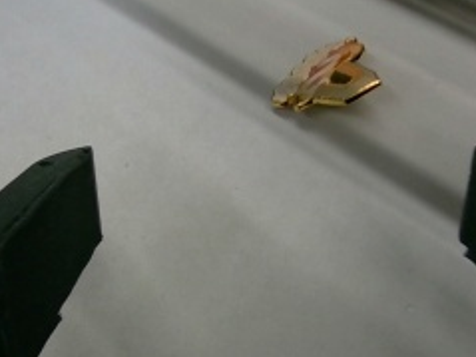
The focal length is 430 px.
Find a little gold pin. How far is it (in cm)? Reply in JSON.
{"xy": [329, 80], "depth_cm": 13.5}
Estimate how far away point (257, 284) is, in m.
0.112
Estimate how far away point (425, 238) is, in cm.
11.8
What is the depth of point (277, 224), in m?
0.120
